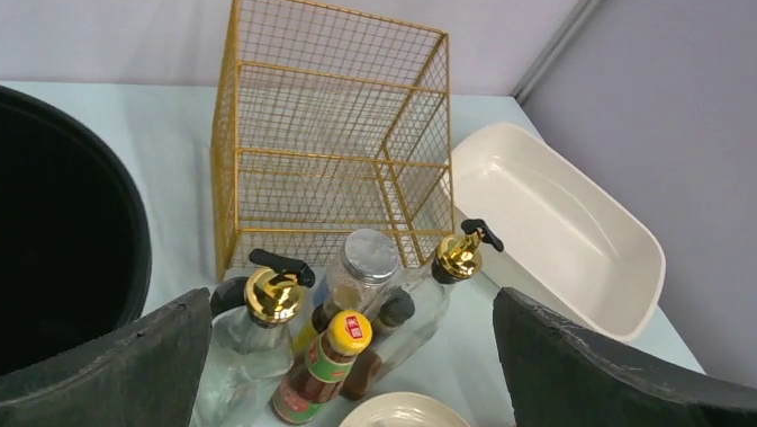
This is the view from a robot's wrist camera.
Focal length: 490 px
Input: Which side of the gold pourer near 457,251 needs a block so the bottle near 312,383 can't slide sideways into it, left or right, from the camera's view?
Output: Left
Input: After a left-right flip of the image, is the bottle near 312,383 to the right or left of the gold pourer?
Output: Right
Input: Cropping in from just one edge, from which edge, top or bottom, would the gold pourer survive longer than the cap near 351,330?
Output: Bottom
